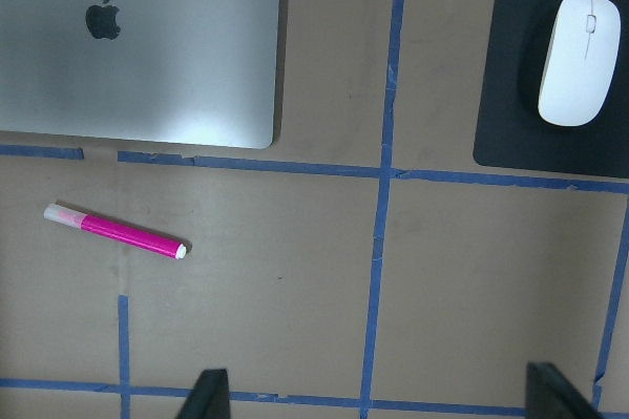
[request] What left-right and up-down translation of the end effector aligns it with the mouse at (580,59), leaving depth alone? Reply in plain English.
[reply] 19.5 cm to the right and 15.5 cm up in the end effector's frame.
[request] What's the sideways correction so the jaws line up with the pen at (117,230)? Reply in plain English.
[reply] I'd say 22.1 cm to the left.
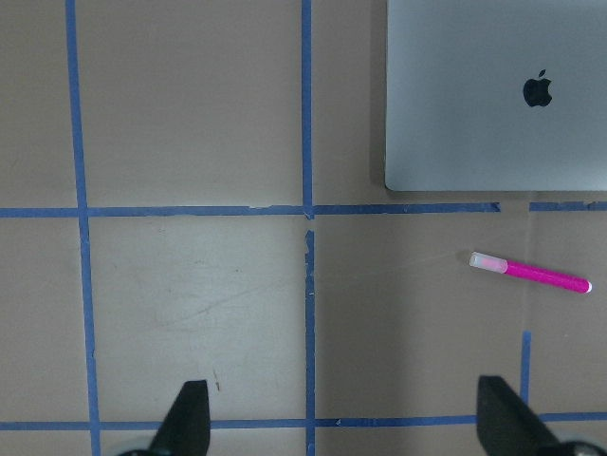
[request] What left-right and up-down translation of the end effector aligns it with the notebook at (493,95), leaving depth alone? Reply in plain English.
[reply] 18.1 cm to the right and 16.4 cm up in the end effector's frame.
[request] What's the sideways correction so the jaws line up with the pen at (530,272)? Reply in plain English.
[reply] I'd say 22.8 cm to the right.
